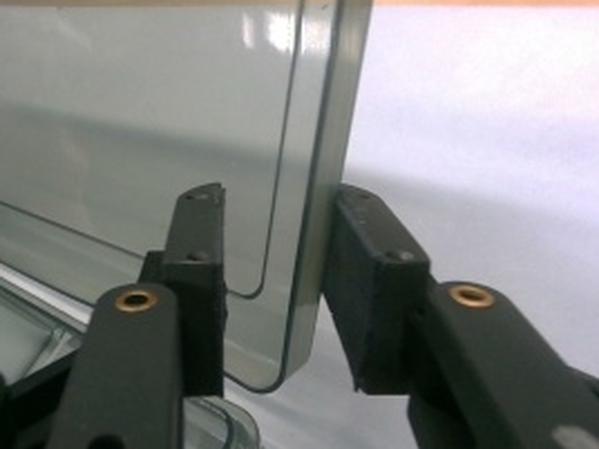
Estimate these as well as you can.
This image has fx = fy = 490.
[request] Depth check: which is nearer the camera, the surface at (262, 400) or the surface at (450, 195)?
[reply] The surface at (262, 400)
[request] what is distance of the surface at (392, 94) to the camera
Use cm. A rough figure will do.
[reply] 19 cm
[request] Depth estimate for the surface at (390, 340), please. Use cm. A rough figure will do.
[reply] 7 cm
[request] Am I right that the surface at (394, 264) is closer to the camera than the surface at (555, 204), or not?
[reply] Yes
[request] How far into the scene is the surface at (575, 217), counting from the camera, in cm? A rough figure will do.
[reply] 14 cm
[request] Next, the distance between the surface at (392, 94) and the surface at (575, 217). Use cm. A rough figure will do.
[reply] 8 cm
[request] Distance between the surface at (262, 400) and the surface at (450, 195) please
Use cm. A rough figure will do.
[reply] 8 cm
